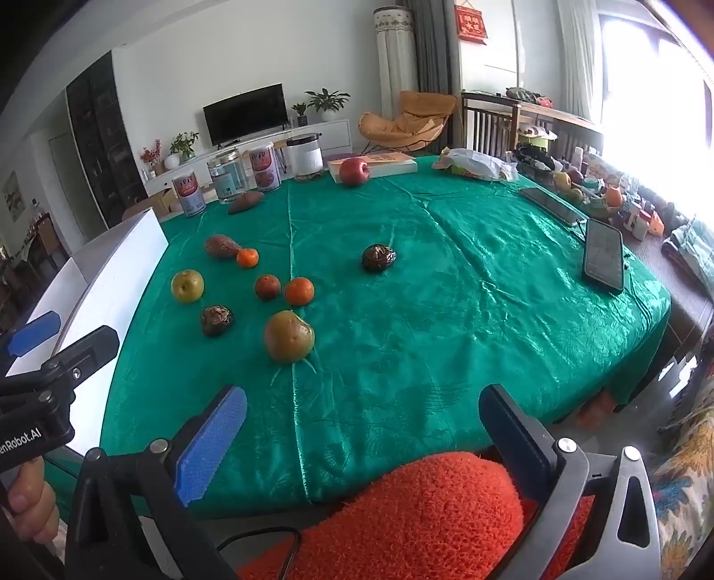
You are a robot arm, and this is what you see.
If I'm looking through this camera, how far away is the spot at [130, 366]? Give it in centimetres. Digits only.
26.8
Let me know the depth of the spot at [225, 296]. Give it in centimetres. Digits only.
34.6
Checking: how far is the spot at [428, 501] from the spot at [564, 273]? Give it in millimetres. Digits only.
354
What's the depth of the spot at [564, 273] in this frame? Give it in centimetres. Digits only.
31.5
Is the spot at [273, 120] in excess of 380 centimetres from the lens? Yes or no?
no
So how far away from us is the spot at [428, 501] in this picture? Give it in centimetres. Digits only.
12.8
